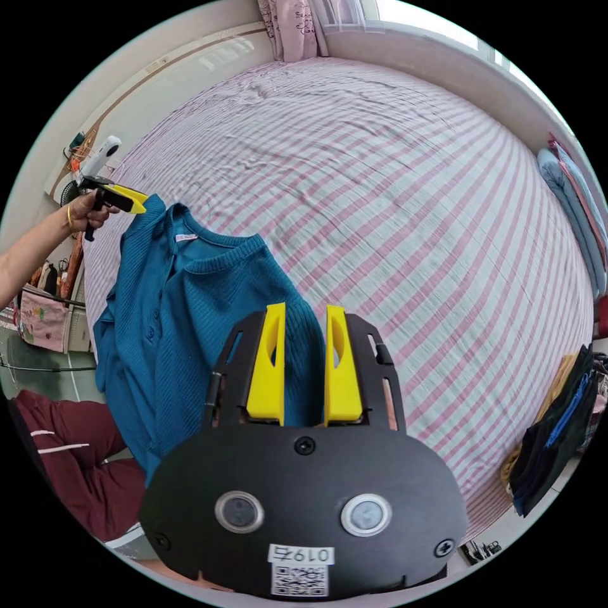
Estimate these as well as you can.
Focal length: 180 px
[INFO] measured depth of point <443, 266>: 20 centimeters.
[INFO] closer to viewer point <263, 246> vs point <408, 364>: Point <408, 364>.
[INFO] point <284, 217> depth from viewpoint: 26 centimeters.
